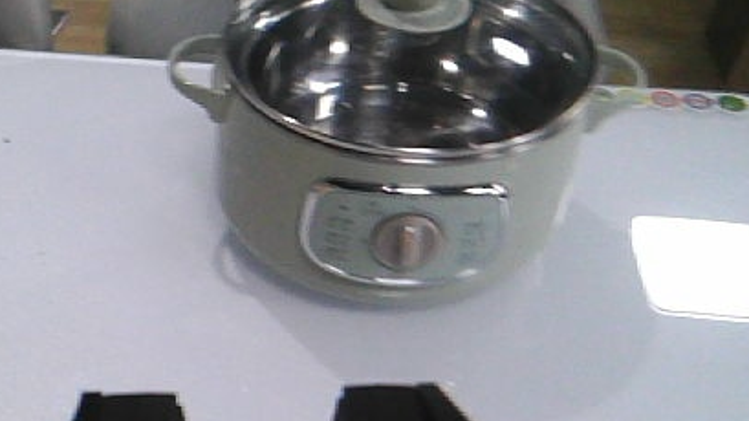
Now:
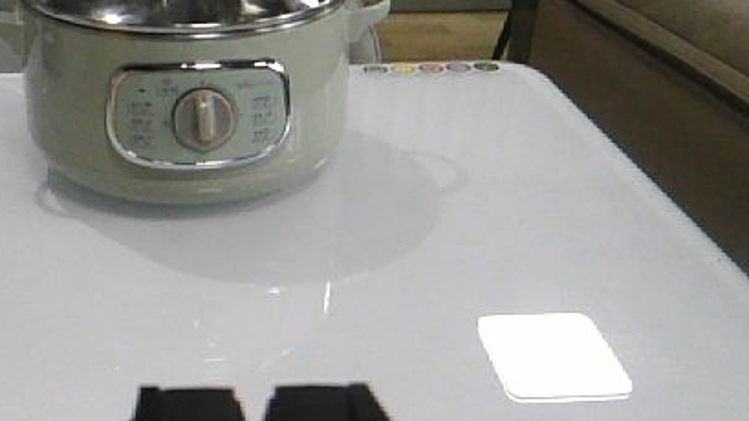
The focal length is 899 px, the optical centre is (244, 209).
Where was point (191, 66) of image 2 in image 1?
[401, 190]
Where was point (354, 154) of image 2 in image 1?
[563, 233]
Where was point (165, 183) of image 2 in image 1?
[353, 288]
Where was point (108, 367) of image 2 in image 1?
out of view
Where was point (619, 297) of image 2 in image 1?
out of view
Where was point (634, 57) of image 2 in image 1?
out of view
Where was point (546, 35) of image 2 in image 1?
out of view
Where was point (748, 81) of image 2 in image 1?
out of view
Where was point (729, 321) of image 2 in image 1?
out of view
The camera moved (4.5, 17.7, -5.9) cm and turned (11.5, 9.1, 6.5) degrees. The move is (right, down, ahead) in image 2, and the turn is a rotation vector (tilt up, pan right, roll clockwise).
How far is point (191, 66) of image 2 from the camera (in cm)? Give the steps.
Match in image 1: (401, 190)
Lens distortion: small
Without the rotation = (401, 190) rotated by (-11.5, -9.1, -6.5) degrees = (265, 361)
Parallax in y = 361 - 66 = 295 px
Pixels from centre = 361 - 209 = 152 px
Depth = (focal length × move down - pixels from centre × move ahead) / parallax = (899 × 17.7 - 152 × (-5.9)) / 295 = (15912.3 - (-896.8)) / 295 = 16809.1 / 295 = 57.0 cm
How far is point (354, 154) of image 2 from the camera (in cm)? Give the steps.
Match in image 1: (563, 233)
Lens distortion: small
Without the rotation = (563, 233) rotated by (-11.5, -9.1, -6.5) degrees = (425, 384)
Parallax in y = 384 - 154 = 230 px
Pixels from centre = 384 - 209 = 175 px
Depth = (focal length × move down - pixels from centre × move ahead) / parallax = (899 × 17.7 - 175 × (-5.9)) / 230 = (15912.3 - (-1032.5)) / 230 = 16944.8 / 230 = 73.7 cm
